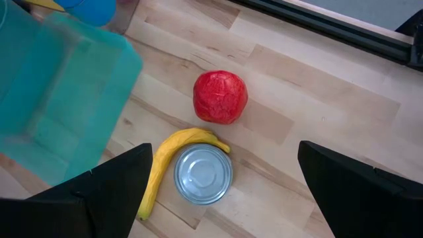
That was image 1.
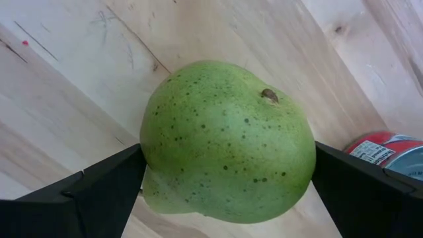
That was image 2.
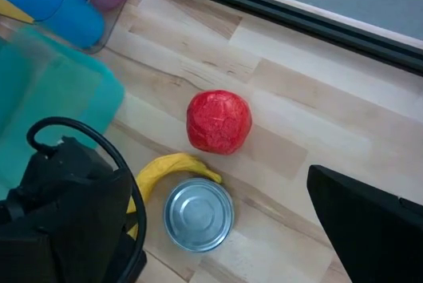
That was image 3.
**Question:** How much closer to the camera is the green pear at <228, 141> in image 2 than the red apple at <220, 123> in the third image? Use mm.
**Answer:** 202 millimeters.

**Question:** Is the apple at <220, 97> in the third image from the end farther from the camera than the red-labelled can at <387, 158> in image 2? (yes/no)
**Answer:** Yes.

